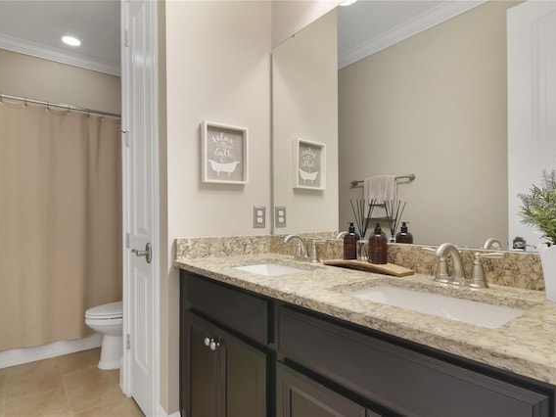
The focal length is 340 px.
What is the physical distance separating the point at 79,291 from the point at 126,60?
6.06 feet

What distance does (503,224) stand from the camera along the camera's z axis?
1091 millimetres

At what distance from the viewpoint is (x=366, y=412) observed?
775mm

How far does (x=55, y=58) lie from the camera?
2.93 m

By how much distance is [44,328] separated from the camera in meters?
2.64

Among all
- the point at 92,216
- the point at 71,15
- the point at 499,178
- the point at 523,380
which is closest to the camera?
the point at 523,380

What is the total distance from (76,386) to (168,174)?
1.67m

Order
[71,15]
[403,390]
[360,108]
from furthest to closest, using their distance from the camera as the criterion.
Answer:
1. [71,15]
2. [360,108]
3. [403,390]

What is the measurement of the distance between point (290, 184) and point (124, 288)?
1.24 metres

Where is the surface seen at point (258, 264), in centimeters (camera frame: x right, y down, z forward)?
(-10, 28, 170)

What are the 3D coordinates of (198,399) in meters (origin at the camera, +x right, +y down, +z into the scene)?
(-0.35, 0.85, 1.51)

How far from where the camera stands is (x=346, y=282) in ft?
3.79

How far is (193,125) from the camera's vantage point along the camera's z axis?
5.69 feet

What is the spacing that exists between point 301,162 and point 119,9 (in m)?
1.78

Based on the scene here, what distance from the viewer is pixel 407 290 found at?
44.1 inches

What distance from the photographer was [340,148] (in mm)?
1687

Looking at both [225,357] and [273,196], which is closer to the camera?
[225,357]

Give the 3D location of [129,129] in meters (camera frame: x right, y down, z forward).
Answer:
(-0.93, -0.49, 2.13)

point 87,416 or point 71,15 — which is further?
point 71,15

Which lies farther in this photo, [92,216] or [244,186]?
[92,216]

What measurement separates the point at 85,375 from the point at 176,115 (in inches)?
78.1

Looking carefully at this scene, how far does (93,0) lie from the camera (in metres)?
2.30

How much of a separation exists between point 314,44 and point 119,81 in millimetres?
2225
